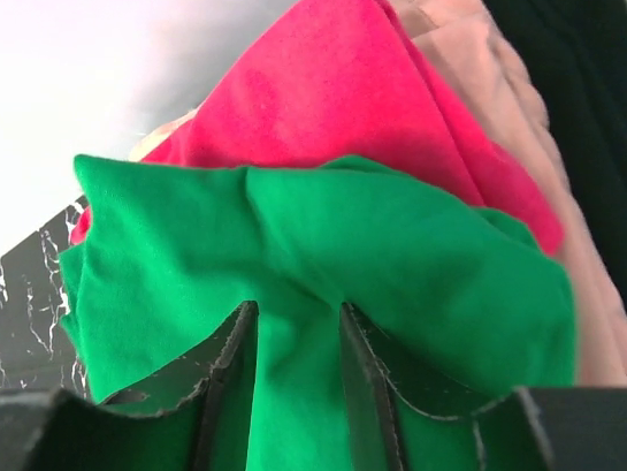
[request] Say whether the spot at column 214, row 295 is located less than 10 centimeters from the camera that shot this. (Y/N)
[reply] N
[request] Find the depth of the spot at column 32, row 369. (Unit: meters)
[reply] ~0.401 meters
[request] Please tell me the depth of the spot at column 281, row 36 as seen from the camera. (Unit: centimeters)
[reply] ~17.2 centimeters
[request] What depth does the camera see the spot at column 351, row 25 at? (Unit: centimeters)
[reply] ~15.7 centimeters
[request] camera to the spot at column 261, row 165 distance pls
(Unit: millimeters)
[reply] ~180 millimeters
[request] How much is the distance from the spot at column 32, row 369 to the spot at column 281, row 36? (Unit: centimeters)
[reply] ~39.1 centimeters
